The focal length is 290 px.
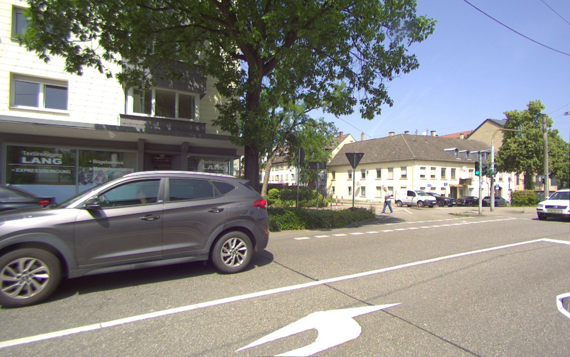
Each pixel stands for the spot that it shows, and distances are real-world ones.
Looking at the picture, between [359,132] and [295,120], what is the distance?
1388 inches

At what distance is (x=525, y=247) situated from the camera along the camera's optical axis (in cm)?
698

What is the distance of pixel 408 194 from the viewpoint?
2803 cm

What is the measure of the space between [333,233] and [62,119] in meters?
11.5

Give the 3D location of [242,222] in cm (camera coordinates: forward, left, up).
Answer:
(502, 77, -68)

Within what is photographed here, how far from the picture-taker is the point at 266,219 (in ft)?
17.1

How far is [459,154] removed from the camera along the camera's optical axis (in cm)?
4719

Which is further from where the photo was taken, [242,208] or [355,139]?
[355,139]

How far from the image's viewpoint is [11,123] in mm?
11410

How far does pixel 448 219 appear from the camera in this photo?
1298 cm

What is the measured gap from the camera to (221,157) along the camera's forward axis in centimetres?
1858

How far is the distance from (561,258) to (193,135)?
44.3ft

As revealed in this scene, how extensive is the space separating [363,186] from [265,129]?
4272 cm

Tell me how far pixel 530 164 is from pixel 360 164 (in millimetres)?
23581

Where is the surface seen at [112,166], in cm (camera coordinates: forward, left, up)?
(1410, 840, 66)

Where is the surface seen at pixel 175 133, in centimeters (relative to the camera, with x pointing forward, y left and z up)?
(1365, 525, 213)

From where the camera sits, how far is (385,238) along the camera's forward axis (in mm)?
8035

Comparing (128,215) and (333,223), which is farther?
(333,223)

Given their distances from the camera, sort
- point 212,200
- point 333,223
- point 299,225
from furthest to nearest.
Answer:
point 333,223 > point 299,225 > point 212,200

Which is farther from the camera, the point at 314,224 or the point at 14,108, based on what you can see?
the point at 14,108

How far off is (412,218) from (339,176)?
4367 centimetres

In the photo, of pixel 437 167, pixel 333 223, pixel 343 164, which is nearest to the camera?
pixel 333 223

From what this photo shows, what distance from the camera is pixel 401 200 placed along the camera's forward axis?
28.7 metres
